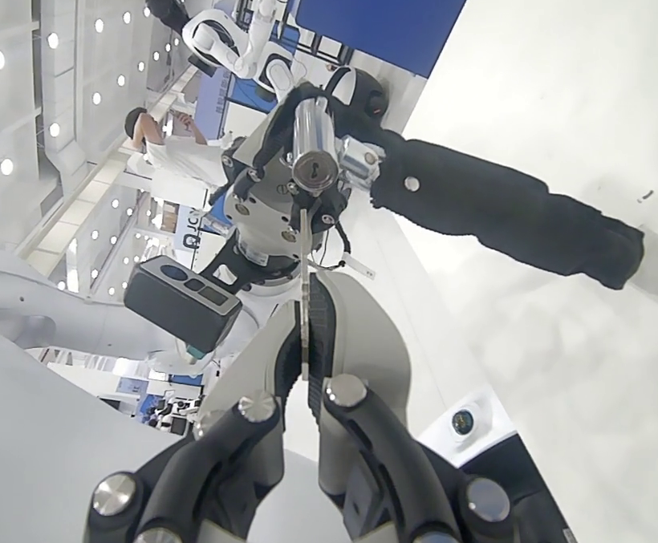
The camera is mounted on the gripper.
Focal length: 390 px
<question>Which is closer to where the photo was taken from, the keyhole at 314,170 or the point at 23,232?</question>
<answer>The keyhole at 314,170</answer>
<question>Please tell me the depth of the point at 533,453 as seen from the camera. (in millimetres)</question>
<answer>~325 millimetres</answer>
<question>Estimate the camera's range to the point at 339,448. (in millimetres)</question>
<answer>~84 millimetres</answer>
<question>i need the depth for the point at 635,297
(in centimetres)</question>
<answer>~29.6 centimetres</answer>
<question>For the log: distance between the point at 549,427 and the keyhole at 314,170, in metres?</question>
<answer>~0.288 metres</answer>
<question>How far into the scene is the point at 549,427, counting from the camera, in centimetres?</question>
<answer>~31.9 centimetres</answer>
